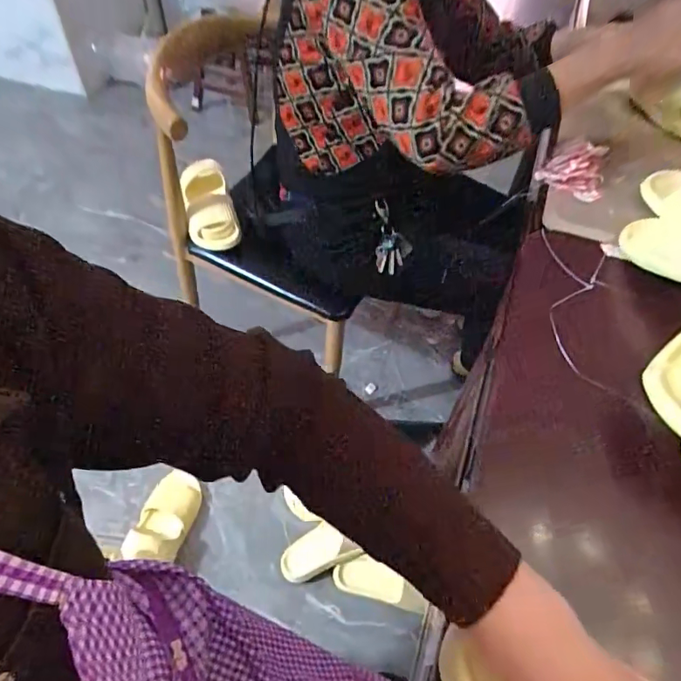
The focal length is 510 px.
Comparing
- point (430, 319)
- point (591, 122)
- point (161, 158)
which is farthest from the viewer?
point (430, 319)

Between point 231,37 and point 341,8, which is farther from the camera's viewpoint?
point 231,37

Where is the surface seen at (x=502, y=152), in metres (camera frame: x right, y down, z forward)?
(0.217, -0.252, 0.683)

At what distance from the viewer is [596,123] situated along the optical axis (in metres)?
0.73

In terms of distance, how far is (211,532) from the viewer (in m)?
1.16

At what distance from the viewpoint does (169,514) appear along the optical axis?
43.36 inches

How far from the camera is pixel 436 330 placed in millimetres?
1472

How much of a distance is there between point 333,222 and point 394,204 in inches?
5.20

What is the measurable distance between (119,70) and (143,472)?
182.7 cm

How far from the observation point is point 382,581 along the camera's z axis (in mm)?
1039

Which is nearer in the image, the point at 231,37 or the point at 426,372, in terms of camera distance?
the point at 426,372

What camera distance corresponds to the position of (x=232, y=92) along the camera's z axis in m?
2.15

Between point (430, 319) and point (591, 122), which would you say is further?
point (430, 319)

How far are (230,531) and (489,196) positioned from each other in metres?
0.90

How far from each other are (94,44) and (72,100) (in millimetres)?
317

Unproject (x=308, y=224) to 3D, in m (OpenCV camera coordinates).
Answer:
(-0.063, -0.228, 1.006)

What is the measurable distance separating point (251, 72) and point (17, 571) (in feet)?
6.95

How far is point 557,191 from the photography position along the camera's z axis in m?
0.69

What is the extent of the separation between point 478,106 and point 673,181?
0.880 ft

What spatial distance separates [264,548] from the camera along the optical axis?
1.16 metres

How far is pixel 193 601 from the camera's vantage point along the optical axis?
1.550 ft

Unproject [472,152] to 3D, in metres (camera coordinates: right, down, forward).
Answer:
(0.170, -0.241, 0.654)

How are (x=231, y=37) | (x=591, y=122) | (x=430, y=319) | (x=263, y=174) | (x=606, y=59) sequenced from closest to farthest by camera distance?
1. (x=606, y=59)
2. (x=591, y=122)
3. (x=263, y=174)
4. (x=430, y=319)
5. (x=231, y=37)
